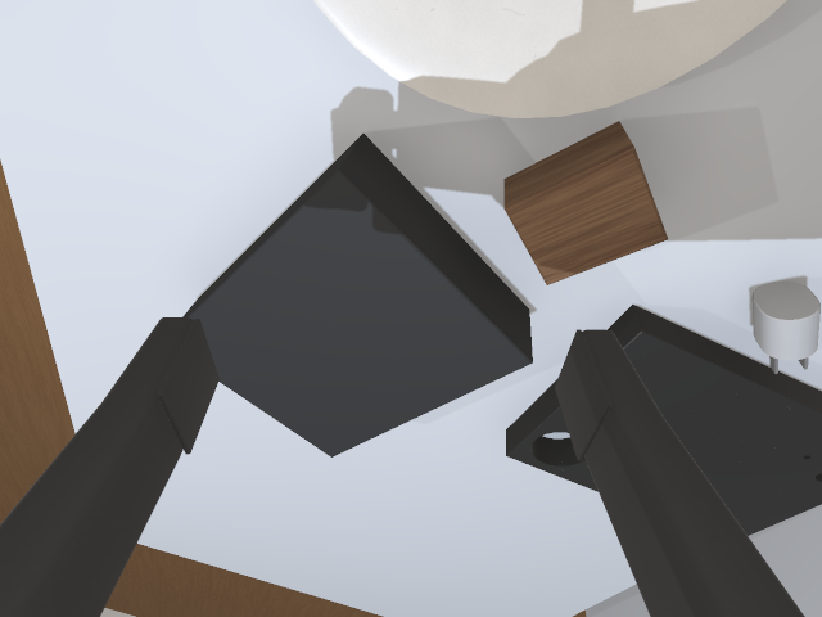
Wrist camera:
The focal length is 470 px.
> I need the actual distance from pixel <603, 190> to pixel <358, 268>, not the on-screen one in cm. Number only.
10.9
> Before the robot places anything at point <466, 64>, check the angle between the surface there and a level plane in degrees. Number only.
18
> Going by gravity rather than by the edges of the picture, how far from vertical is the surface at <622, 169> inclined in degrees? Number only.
90
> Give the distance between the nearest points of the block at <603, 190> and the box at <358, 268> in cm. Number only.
2.8
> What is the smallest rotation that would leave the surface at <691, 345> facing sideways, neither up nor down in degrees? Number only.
0
